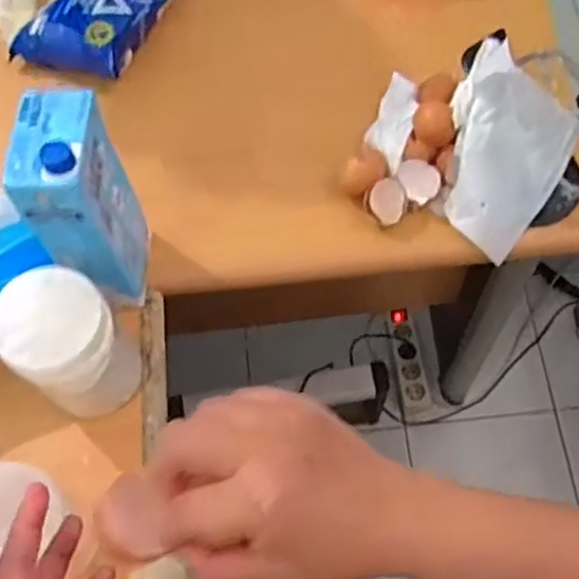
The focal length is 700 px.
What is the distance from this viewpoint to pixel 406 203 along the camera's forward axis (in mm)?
725

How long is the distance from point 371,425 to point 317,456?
43.24 inches

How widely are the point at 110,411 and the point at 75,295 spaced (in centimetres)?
14.6

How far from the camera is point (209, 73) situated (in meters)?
0.896

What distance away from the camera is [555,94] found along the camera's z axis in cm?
63.3

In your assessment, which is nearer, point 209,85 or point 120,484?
point 120,484

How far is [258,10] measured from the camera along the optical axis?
926mm

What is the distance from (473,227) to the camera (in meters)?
0.701

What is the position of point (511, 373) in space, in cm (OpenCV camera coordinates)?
(45.3, 17.7, 142.1)

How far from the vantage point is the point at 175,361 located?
1384 mm

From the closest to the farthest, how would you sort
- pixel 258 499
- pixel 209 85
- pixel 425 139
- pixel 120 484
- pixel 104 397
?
pixel 258 499 → pixel 120 484 → pixel 104 397 → pixel 425 139 → pixel 209 85

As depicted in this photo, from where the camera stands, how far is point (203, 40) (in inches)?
36.20

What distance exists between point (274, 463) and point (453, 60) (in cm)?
64.0

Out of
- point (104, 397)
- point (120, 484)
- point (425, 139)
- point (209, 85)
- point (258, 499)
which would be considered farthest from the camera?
point (209, 85)

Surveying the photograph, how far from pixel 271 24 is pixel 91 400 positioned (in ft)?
1.745

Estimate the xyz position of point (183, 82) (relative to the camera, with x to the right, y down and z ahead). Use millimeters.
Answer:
(-129, -246, 892)

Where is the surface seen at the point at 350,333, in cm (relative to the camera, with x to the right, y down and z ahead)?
(12.6, 9.7, 144.8)

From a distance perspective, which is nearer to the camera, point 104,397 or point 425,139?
point 104,397

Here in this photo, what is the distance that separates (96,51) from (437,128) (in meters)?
0.377

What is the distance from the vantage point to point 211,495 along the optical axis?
0.958 ft

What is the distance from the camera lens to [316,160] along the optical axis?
2.654ft

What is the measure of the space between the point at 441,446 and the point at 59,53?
0.966 m

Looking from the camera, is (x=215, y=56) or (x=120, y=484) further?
(x=215, y=56)
